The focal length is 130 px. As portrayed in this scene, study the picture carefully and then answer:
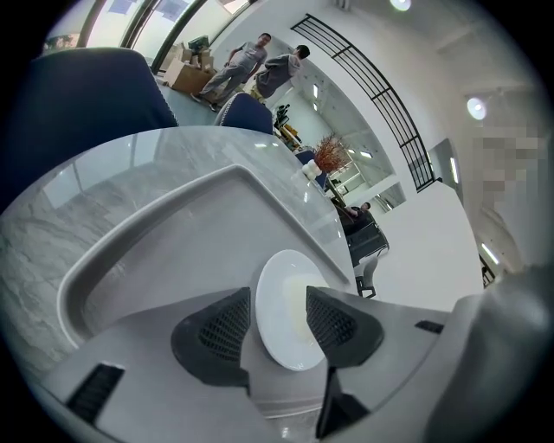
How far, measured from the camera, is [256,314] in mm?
109

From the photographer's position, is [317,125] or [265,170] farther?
[317,125]

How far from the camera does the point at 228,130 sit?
285 millimetres

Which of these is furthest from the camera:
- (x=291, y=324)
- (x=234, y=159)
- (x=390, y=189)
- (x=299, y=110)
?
(x=299, y=110)

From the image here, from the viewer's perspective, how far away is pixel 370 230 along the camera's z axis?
2618 mm

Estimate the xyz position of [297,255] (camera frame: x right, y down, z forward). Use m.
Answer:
(0.022, 0.041, 0.161)

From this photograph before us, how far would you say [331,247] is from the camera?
0.38 metres

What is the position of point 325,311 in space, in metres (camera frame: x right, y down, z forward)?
(0.028, 0.054, 0.069)

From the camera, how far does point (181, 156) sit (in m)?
0.14

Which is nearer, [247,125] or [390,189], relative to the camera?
[247,125]

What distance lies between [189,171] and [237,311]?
170 mm

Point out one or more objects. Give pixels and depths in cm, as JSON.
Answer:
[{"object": "plate", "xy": [289, 311], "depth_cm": 12.6}]

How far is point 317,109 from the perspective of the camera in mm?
3674

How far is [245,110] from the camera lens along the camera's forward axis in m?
0.39

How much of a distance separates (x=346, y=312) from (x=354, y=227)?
332.3cm

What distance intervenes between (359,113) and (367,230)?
2.91m

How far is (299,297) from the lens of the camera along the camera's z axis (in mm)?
139

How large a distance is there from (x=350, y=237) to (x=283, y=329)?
3229 millimetres
